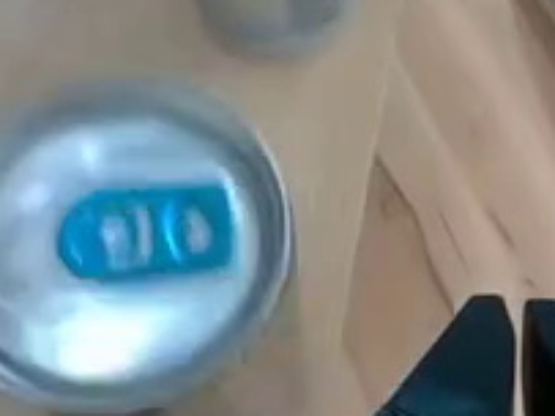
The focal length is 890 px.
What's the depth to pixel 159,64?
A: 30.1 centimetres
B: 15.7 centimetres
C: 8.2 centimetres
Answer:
A
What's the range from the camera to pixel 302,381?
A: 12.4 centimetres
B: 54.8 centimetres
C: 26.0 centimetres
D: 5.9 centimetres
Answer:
C
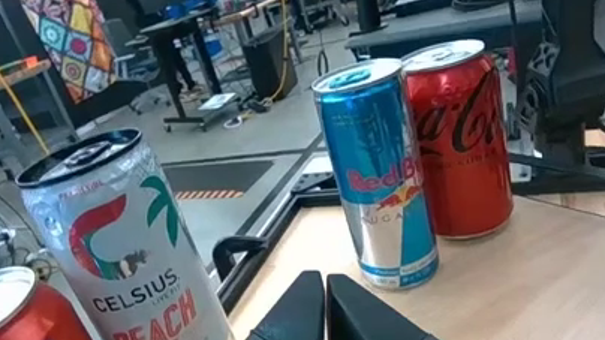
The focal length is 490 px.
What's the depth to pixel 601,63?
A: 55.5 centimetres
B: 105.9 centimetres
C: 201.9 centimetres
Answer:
A
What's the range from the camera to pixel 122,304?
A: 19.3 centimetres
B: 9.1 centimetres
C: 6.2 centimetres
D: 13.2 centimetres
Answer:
A
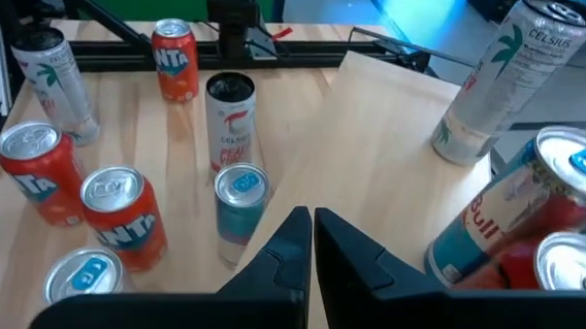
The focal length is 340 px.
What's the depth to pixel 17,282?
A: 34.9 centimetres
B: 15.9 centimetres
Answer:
A
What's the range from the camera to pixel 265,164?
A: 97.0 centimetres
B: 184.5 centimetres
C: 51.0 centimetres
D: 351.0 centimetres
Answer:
C
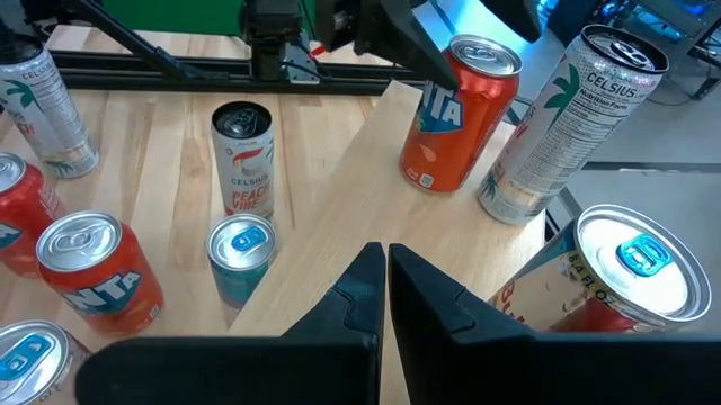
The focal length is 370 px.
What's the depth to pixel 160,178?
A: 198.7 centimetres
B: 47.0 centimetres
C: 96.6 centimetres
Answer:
B
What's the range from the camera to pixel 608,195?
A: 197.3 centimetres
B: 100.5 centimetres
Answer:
A
